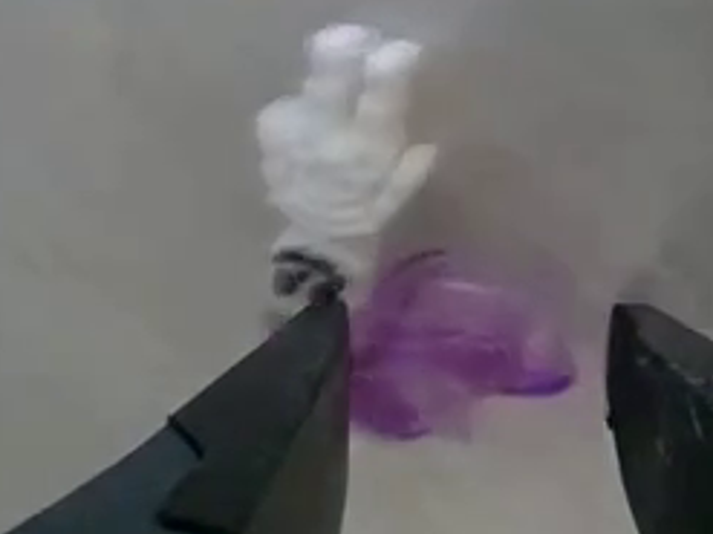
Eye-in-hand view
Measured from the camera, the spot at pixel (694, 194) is 9.7 centimetres away.
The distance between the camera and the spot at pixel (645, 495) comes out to 9.5 centimetres.
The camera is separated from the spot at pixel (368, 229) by 10.6 centimetres.
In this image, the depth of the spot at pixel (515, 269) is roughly 10.9 centimetres.
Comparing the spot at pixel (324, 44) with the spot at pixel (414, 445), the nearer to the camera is the spot at pixel (324, 44).
